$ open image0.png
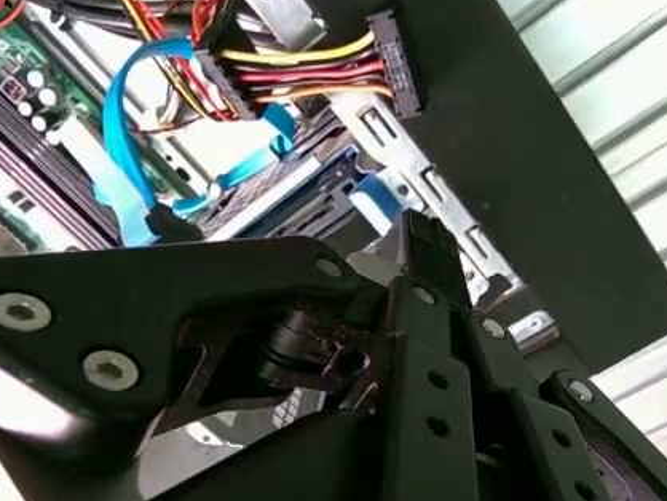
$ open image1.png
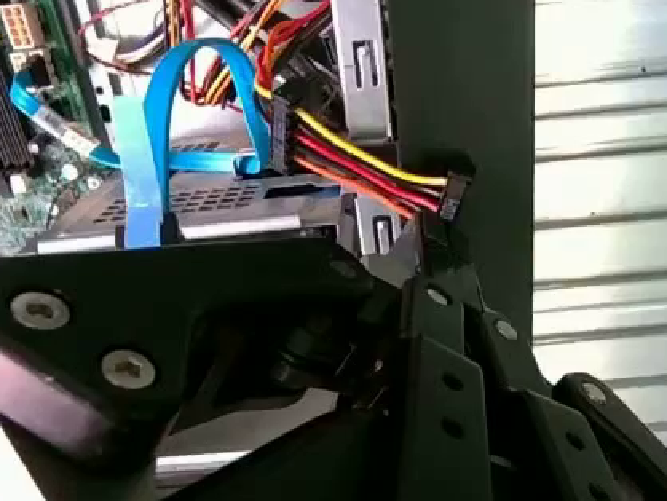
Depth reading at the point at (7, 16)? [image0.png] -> 12.4 in.
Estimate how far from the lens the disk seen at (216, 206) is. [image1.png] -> 9.0 in.
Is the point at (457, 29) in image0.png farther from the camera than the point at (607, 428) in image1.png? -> Yes.
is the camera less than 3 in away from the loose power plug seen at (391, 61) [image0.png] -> No.
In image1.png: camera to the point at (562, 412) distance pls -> 3.8 in.
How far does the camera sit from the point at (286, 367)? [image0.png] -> 4.3 in.
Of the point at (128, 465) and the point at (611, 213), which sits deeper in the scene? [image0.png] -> The point at (611, 213).
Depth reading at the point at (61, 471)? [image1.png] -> 2.8 in.
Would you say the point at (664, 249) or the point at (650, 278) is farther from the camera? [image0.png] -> The point at (664, 249).
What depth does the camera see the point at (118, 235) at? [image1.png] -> 8.5 in.
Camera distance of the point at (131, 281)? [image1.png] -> 3.5 in.
